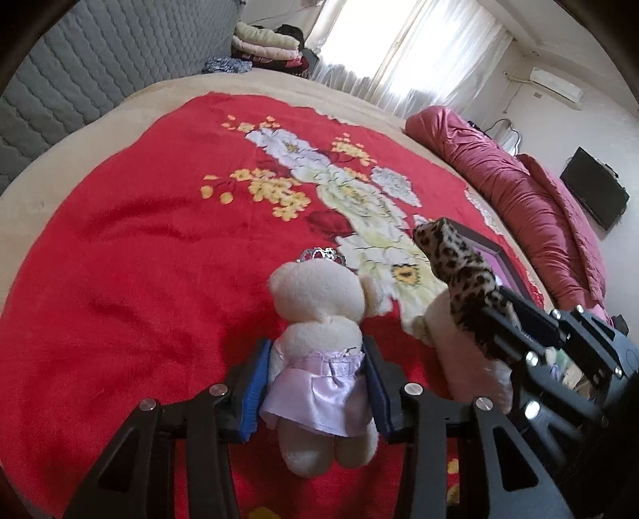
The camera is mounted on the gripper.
Prompt: Figure out whether the fleecy red floral blanket at pixel (140,248) or pixel (358,139) is nearer the camera. Reply in plain English.
Response: I'd say the fleecy red floral blanket at pixel (140,248).

Prompt: How far is pixel (358,139) located from pixel (161,362), in mm? Reply in plain English.
Response: That's roughly 572 millimetres.

Prompt: What depth does the camera see pixel (196,230) at, in mm? Reply in plain English.
Response: It's roughly 183 millimetres from the lens.

Prompt: quick check: pixel (422,177) or pixel (243,199) closer to cam? Reply in plain English.
Response: Pixel (243,199) is nearer.

Prompt: Compute the depth of pixel (161,362) in camera coordinates. In mm, please. Reply in plain English.
Response: Looks like 113 millimetres.

Prompt: Say whether pixel (445,314) is located less than 80 millimetres from the camera that shot this.
Response: no

Prompt: Need depth of pixel (328,82) from the camera. In mm, please. Reply in plain English.
Response: Approximately 1999 millimetres.

Prompt: how far is pixel (328,82) from the fleecy red floral blanket at pixel (140,248) in real life
In mm, please. Reply in plain English.
Response: About 2795 millimetres apart.

